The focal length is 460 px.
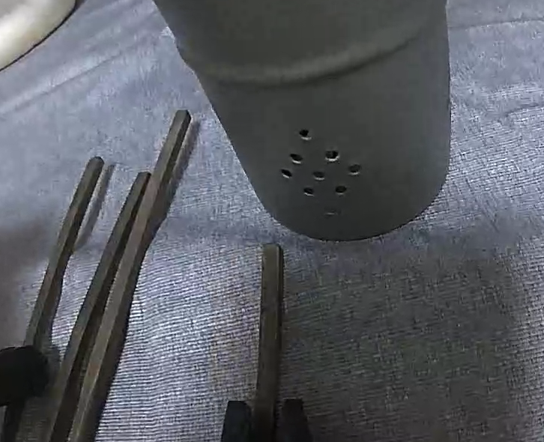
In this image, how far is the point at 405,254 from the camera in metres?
0.139

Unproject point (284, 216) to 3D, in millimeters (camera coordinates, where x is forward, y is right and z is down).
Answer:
(152, 4, -1)

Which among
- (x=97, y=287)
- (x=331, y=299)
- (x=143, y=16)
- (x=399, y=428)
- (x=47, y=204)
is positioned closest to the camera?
(x=399, y=428)

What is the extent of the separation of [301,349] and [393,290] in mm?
33

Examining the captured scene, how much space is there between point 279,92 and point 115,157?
0.460ft

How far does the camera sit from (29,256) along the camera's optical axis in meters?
0.196

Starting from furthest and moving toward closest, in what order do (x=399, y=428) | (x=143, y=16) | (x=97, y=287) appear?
(x=143, y=16) → (x=97, y=287) → (x=399, y=428)

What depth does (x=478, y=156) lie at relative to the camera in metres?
0.154

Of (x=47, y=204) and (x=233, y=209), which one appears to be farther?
(x=47, y=204)

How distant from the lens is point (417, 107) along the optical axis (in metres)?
0.112

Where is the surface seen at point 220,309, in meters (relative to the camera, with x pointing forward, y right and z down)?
(0.146, -0.017, 0.028)

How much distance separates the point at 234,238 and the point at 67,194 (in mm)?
105

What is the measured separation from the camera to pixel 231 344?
13.8cm

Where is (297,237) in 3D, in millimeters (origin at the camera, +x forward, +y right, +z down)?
(155, 8, 5)

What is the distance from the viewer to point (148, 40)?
0.951ft

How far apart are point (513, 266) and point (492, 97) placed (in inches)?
3.17

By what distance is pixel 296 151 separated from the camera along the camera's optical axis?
0.118 meters

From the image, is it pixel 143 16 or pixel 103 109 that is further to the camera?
pixel 143 16

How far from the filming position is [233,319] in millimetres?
143

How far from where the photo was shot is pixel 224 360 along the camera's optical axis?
0.136m

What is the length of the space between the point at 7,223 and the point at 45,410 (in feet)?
0.389

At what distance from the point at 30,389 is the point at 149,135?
0.427ft

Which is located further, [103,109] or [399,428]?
[103,109]
